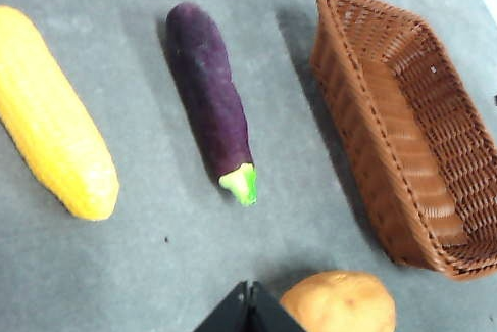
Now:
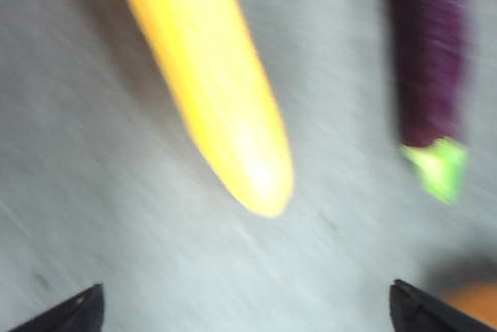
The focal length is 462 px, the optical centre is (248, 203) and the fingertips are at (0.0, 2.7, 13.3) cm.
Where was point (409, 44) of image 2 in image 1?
[201, 109]
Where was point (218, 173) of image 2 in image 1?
[55, 185]
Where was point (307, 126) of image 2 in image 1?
[138, 170]
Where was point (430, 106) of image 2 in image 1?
[226, 144]
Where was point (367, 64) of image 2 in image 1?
[176, 129]
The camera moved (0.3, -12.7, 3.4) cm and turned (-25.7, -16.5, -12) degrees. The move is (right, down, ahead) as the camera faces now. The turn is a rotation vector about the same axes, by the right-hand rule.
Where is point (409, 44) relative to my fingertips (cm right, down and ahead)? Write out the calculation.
Same point in image 1: (201, 109)
Lens distortion: small
With the camera's turn undone = (201, 109) rotated by (25.7, 16.5, 12) degrees = (394, -147)
Parallax in y = -147 - 44 = -191 px
Pixels from centre = -147 - 203 = -350 px
Depth = (focal length * move down - pixels from centre * move ahead) / parallax = (462 * (-12.7) - (-350) * 3.4) / (-191) = (-5867.4 - (-1190)) / (-191) = -4677.4 / (-191) = 24.5 cm
Right of the camera = (x - centre x) * depth / focal length = (409 - 248) * 24.5 / 462 = 8.5 cm
Down from the camera = (y - centre y) * depth / focal length = (44 - 203) * 24.5 / 462 = -8.4 cm
Offset = (right, down, depth) - fingertips = (8.5, -8.4, 24.5) - (0.0, 2.7, 13.3) = (8.5, -11.1, 11.2) cm
Is that point where the fingertips would close? no
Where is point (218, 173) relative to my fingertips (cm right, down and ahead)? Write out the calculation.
Same point in image 1: (55, 185)
Lens distortion: small
With the camera's turn undone = (55, 185) rotated by (25.7, 16.5, 12) degrees = (214, -62)
Parallax in y = -62 - 173 = -235 px
Pixels from centre = -62 - 203 = -265 px
Depth = (focal length * move down - pixels from centre * move ahead) / parallax = (462 * (-12.7) - (-265) * 3.4) / (-235) = (-5867.4 - (-901)) / (-235) = -4966.4 / (-235) = 21.1 cm
Right of the camera = (x - centre x) * depth / focal length = (218 - 248) * 21.1 / 462 = -1.4 cm
Down from the camera = (y - centre y) * depth / focal length = (173 - 203) * 21.1 / 462 = -1.4 cm
Offset = (right, down, depth) - fingertips = (-1.4, -1.4, 21.1) - (0.0, 2.7, 13.3) = (-1.4, -4.1, 7.8) cm
Is that point where the fingertips would close? no
